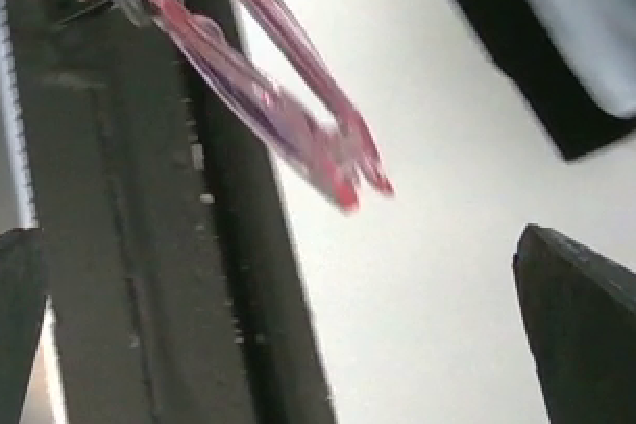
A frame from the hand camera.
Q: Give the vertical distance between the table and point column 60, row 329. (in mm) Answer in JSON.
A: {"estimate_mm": 0}
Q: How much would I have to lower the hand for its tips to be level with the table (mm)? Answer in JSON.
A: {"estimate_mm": 257}
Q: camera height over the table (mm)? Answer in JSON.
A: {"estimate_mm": 395}
